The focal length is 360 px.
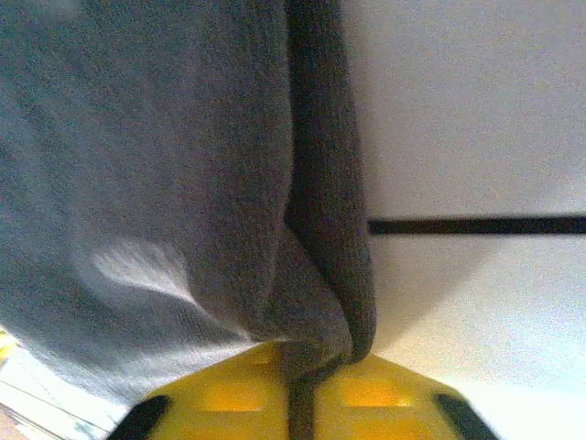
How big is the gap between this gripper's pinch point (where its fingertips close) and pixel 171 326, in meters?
0.045

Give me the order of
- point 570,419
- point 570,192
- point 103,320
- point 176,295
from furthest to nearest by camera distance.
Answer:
point 103,320, point 176,295, point 570,419, point 570,192

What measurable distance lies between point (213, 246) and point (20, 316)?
124mm

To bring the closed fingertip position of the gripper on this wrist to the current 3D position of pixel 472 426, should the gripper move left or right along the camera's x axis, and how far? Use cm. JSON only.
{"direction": "right", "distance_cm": 2.5}

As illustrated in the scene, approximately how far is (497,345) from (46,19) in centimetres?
11.4

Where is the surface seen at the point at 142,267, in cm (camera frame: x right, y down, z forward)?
(-4.1, 1.2, 9.8)

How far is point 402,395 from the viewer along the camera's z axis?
0.208 ft

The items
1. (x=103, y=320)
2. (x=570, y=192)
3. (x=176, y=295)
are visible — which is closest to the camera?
(x=570, y=192)

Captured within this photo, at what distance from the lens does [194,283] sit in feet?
0.266

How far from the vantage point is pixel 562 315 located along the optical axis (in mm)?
63

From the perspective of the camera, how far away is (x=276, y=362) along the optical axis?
0.247 ft

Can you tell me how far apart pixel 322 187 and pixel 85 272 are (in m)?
0.095

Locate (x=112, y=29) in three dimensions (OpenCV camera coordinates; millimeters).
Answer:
(-34, -37, 68)

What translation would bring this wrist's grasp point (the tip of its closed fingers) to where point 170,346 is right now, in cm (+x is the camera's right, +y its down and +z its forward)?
(-4.2, 0.5, 2.3)

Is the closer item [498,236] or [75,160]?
[498,236]

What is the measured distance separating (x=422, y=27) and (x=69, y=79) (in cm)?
7.4

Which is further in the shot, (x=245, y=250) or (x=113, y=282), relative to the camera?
(x=113, y=282)

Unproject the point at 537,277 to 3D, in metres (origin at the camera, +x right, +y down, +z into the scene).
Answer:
(0.042, 0.009, 0.061)

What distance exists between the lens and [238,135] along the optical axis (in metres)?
0.062

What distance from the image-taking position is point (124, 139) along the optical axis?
8.1 centimetres

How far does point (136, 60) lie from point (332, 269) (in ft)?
0.183

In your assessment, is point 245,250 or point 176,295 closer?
point 245,250

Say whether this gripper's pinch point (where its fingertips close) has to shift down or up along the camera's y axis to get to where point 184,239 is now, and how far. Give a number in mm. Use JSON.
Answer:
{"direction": "up", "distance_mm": 31}

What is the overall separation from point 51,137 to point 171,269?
0.047 m

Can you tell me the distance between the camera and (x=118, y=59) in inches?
2.80

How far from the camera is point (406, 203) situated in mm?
65

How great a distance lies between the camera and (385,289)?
78 mm
